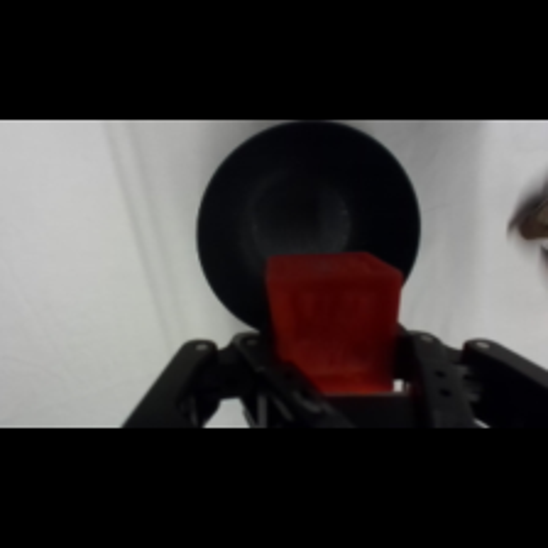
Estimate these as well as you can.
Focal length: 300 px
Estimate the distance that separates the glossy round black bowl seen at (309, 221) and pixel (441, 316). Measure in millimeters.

177 mm

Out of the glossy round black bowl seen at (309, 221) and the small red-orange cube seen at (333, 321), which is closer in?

The small red-orange cube

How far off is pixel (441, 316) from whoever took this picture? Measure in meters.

0.316 m

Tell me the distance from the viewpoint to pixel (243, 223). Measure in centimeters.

27.6 cm

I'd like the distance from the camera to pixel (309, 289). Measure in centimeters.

12.1 cm

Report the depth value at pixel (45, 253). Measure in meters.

0.307 m

